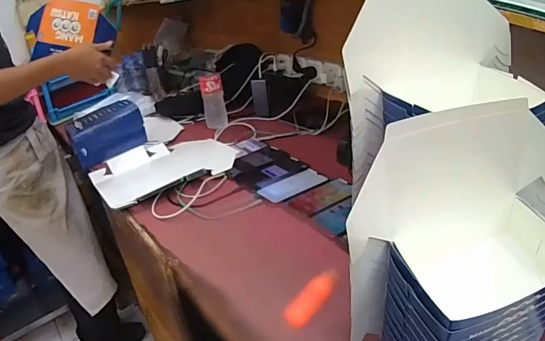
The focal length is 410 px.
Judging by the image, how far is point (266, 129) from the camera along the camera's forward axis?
1.18 m

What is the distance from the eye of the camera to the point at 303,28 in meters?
1.36

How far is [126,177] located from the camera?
992mm

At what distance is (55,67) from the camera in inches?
31.65

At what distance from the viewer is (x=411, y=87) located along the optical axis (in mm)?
471

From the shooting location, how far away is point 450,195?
0.39 metres

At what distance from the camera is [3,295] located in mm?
1401

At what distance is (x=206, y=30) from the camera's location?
1944 mm

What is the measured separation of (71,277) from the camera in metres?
1.05
